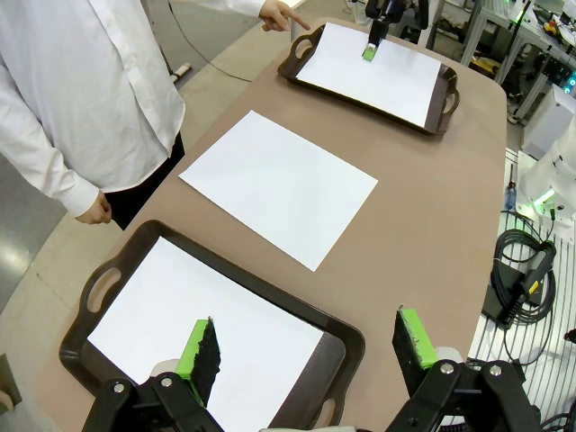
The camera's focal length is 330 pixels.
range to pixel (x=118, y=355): 41 centimeters.
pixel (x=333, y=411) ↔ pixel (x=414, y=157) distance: 48 centimeters.
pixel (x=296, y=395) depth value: 40 centimeters.
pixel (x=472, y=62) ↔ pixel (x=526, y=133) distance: 65 centimeters.
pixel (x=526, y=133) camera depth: 173 centimeters.
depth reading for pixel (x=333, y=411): 39 centimeters.
